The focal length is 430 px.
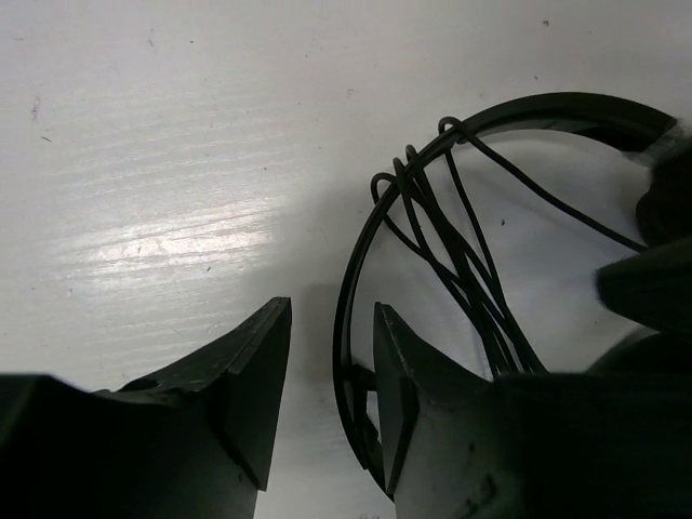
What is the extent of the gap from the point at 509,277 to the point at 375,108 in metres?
0.09

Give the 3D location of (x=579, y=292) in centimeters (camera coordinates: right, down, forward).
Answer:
(10.2, 1.3, 18.4)

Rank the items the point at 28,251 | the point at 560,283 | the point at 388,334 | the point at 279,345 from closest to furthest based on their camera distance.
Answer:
the point at 388,334 < the point at 279,345 < the point at 28,251 < the point at 560,283

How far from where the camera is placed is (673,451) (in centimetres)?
3.1

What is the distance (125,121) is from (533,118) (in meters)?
0.16

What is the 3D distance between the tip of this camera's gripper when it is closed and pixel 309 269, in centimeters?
2.9

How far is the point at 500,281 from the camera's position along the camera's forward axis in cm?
18.1

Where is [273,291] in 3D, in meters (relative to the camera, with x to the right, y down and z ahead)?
(-0.029, 0.011, 0.172)

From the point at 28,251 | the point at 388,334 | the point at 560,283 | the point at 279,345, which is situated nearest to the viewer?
the point at 388,334

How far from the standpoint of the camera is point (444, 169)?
17.5cm

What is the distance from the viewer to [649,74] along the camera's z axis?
181mm

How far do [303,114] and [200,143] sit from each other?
42 millimetres

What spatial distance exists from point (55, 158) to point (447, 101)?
15.5cm

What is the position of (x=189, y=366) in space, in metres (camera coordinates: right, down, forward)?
(-0.032, 0.021, 0.087)

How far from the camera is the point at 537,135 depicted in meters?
0.18

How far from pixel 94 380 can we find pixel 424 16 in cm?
19.7

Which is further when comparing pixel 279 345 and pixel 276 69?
pixel 276 69

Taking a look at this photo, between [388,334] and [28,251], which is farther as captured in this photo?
[28,251]

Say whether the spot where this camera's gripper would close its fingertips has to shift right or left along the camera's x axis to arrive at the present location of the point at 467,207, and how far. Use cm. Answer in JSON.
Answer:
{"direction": "right", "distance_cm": 5.7}

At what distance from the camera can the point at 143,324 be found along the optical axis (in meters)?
0.17

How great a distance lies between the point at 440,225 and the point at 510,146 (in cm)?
4.5

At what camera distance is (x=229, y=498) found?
0.269 feet

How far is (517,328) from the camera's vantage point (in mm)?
180

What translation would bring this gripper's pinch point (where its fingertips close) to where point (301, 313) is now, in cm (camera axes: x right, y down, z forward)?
(-1.2, 0.4, 2.4)

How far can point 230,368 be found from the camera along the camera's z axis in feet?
0.28

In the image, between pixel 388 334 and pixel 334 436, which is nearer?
pixel 388 334

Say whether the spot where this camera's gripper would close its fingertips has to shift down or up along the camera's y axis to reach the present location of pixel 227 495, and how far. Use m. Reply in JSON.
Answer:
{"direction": "down", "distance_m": 0.028}
